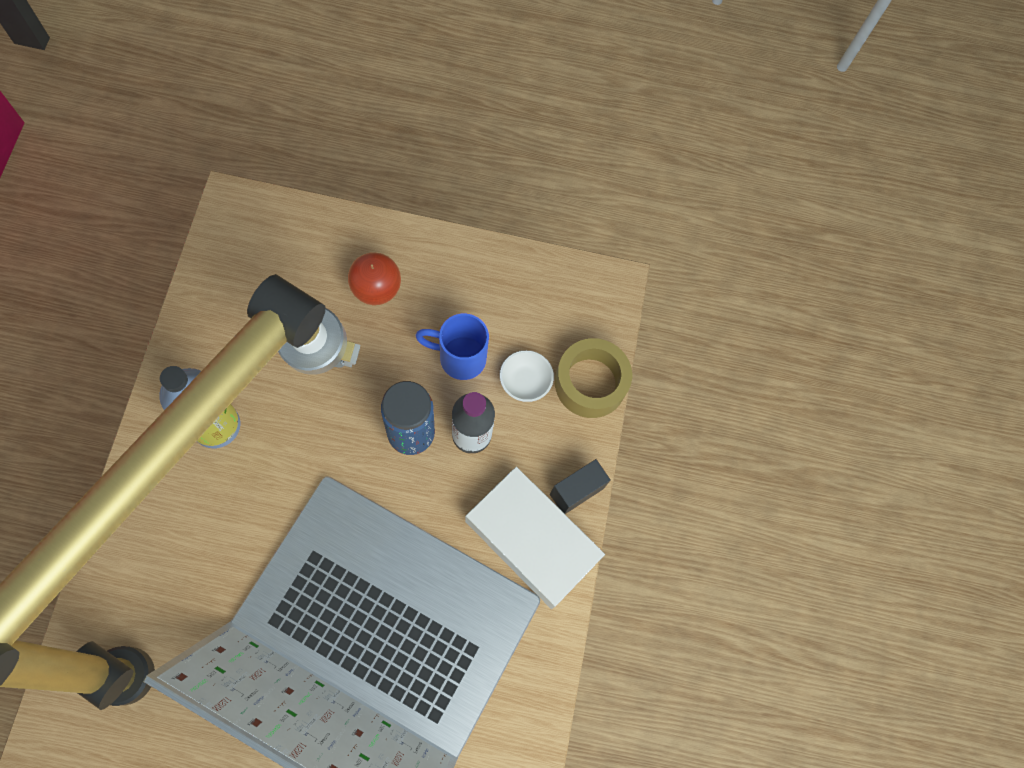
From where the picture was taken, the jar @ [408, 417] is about 1.2 metres away.
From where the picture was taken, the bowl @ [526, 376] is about 1.4 metres away.
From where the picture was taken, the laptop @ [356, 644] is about 1.2 metres away.
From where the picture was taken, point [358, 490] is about 1.3 metres away.
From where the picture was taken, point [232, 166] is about 2.2 metres away.
